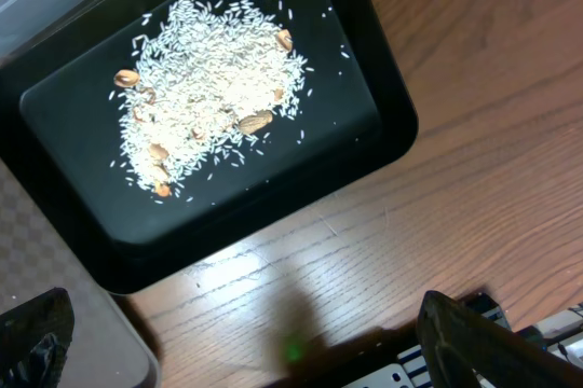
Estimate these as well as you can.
How much left-right adjustment before the fingers are lined up with the black tray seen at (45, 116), in mm? Leave out the unit. Positive means right. -156
Does the TCP fall short of the black tray after 100 mm along its heading? Reply YES or NO. YES
Along the gripper frame's vertical axis, how far is the black tray from where the gripper points, in mm? Leave out the unit. Count up as positive. 11
